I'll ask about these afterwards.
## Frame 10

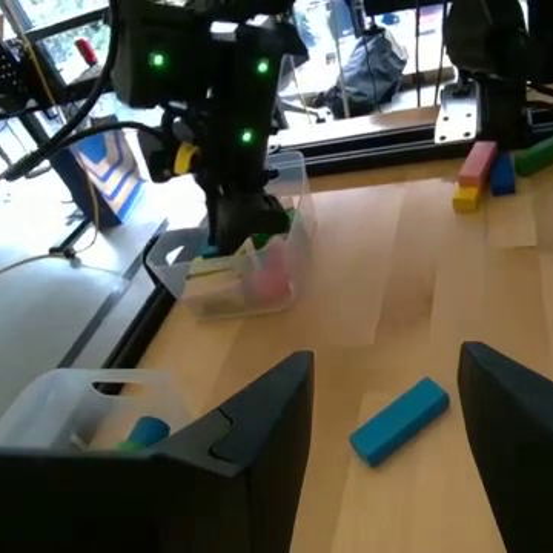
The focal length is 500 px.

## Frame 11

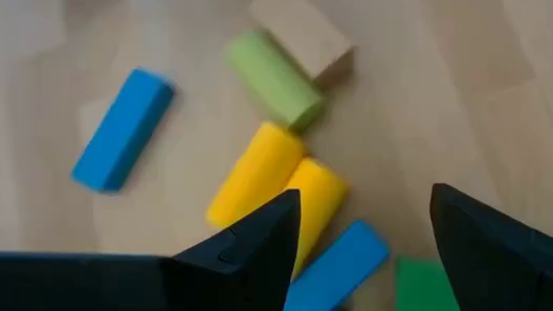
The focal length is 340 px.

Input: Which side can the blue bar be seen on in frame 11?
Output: left
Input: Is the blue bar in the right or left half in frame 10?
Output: right
